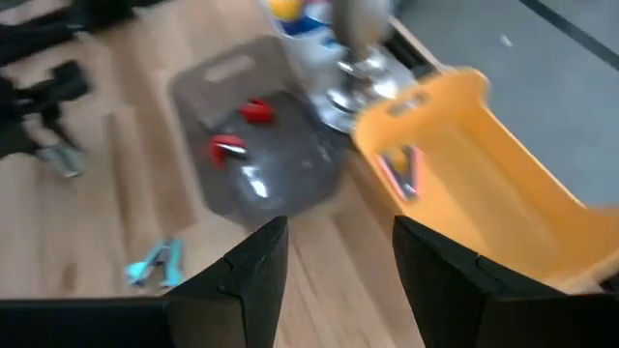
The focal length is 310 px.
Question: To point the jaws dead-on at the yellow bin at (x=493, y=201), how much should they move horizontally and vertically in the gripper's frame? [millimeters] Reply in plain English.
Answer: Go 169mm right and 81mm down.

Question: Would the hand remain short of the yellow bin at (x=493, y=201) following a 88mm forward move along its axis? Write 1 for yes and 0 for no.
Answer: 1

